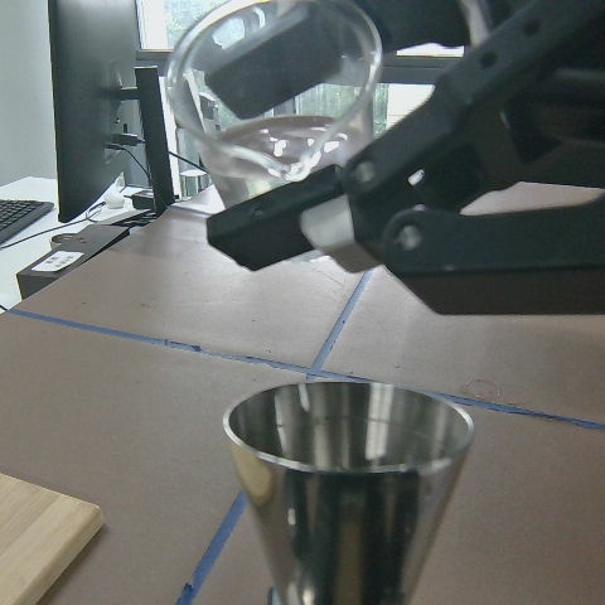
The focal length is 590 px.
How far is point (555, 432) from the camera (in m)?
0.522
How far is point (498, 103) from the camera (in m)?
0.115
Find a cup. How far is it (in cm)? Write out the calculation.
Position in the image: (285, 68)
Edge pixels: (180, 123), (380, 47)
Apparent span = √((380 − 180)² + (123 − 47)²) = 214 px
Physical span ≈ 5.4 cm
Depth = focal length × physical span / apparent span = 590 × 5.4 / 214 = 14.9 cm
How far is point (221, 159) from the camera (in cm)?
15.2
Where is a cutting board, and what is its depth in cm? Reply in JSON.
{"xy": [8, 535], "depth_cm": 40.2}
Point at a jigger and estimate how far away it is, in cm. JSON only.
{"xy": [374, 504], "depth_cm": 18.5}
